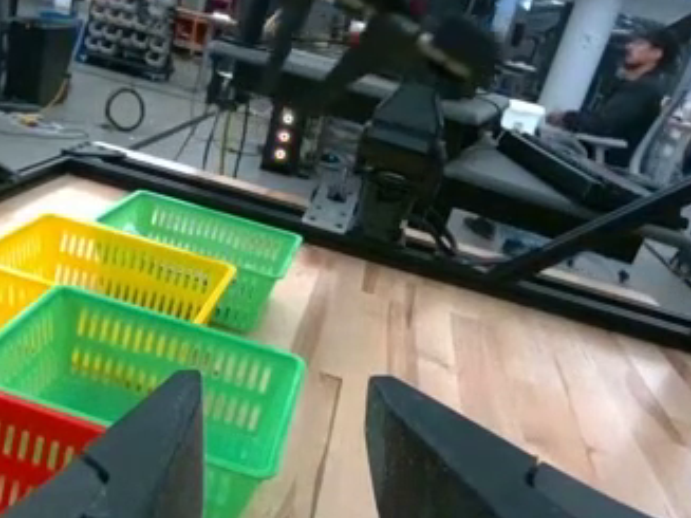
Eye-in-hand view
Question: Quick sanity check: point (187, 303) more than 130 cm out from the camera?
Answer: No

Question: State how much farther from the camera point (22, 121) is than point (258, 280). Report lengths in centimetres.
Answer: Roughly 297.7 cm

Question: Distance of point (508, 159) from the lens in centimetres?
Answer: Roughly 146.4 cm

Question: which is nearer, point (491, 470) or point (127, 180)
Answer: Point (491, 470)

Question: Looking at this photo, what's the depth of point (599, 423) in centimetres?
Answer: Roughly 63.9 cm

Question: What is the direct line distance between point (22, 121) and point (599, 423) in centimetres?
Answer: Roughly 368.6 cm

